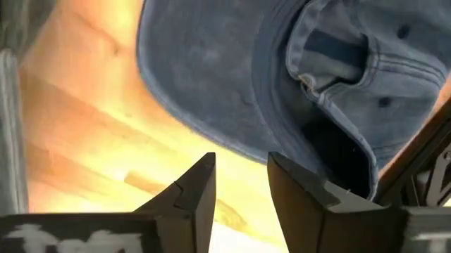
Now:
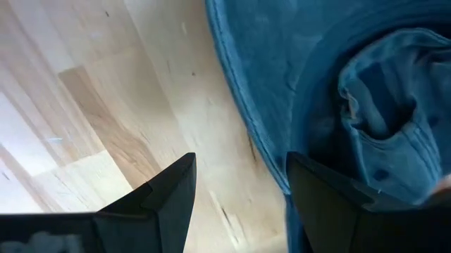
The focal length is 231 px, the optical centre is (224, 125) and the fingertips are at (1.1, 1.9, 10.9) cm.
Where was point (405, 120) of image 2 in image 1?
[366, 55]
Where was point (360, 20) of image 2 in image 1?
[272, 20]
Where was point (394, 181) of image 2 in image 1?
[400, 101]
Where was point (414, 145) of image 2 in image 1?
[387, 69]
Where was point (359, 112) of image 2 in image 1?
[318, 77]
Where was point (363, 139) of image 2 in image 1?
[344, 89]
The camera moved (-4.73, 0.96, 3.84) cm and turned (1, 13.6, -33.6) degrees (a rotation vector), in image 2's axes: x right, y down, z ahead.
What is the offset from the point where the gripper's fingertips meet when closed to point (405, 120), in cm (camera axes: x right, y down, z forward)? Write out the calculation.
Match in image 1: (366, 55)
Lens distortion: small
With the camera's turn undone = (366, 55) rotated by (-1, -13.6, 33.6) degrees = (313, 132)
Parallax in x = 313 - 405 = -92 px
Pixels from centre = 313 - 224 = 89 px
Depth = (focal length * move right - pixels from centre * move ahead) / parallax = (231 * (-4.73) - 89 * 3.84) / (-92) = (-1092.63 - 341.76) / (-92) = -1434.39 / (-92) = 15.6 cm
Right of the camera: about 12.4 cm
Down from the camera: about -0.3 cm
Offset = (right, down, depth) - fingertips = (12.4, -0.3, 15.6) - (1.1, 1.9, 10.9) = (11.3, -2.2, 4.7) cm
Would closing now pinch that exact spot? no
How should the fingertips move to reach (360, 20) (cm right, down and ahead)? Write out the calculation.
Match in image 1: (272, 20)
Lens distortion: small
With the camera's turn undone = (272, 20) rotated by (-1, -13.6, 33.6) degrees = (265, 56)
Parallax in x = 265 - 360 = -95 px
Pixels from centre = 265 - 224 = 41 px
Depth = (focal length * move right - pixels from centre * move ahead) / parallax = (231 * (-4.73) - 41 * 3.84) / (-95) = (-1092.63 - 157.44) / (-95) = -1250.07 / (-95) = 13.2 cm
Right of the camera: about 7.9 cm
Down from the camera: about -6.1 cm
Offset = (right, down, depth) - fingertips = (7.9, -6.1, 13.2) - (1.1, 1.9, 10.9) = (6.8, -8.0, 2.3) cm
Would closing now pinch that exact spot? no
